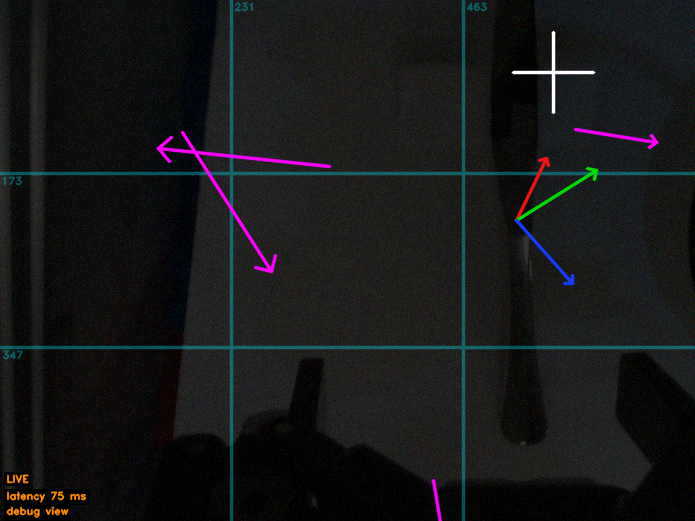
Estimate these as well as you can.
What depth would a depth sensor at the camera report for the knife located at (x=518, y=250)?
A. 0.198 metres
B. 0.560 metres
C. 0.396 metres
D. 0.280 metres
D. 0.280 metres
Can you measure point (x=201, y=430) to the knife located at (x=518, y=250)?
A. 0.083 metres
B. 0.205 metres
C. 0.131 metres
B. 0.205 metres
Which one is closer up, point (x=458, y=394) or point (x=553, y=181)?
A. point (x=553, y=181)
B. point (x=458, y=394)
A. point (x=553, y=181)
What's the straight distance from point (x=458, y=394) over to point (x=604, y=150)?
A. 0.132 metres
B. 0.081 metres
A. 0.132 metres
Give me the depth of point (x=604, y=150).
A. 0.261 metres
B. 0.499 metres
A. 0.261 metres
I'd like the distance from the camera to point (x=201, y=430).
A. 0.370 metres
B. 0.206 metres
A. 0.370 metres
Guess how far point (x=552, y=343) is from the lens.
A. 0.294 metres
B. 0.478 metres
A. 0.294 metres
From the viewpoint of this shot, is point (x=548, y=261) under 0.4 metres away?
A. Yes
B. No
A. Yes
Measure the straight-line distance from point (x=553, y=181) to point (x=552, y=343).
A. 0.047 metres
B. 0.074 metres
B. 0.074 metres
